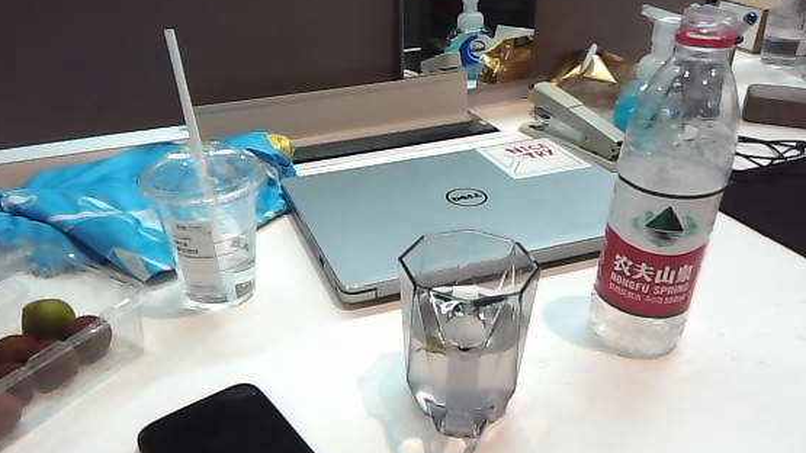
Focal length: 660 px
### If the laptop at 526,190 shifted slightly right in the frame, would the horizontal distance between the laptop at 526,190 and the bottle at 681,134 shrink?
Yes.

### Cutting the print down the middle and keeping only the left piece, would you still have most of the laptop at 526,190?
No.

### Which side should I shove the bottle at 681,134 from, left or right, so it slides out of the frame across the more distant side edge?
Right.

